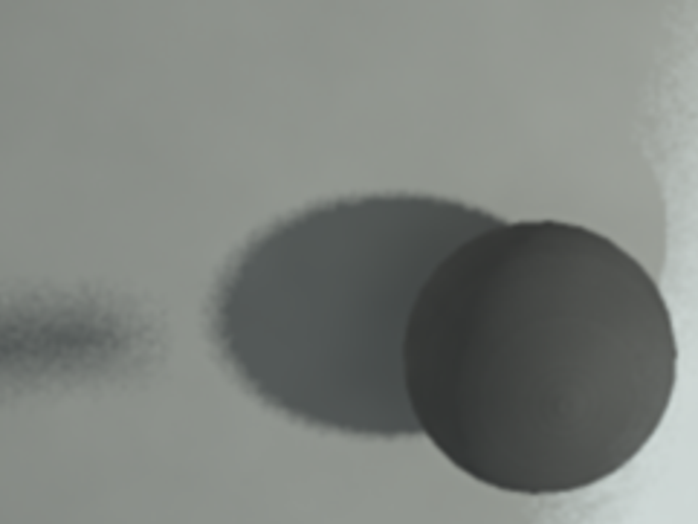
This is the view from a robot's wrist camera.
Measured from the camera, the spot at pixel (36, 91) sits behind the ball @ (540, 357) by fifty-four millimetres.
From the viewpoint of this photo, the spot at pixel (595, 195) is two hundred sixty-one millimetres away.
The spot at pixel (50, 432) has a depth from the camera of two hundred seventy-eight millimetres.
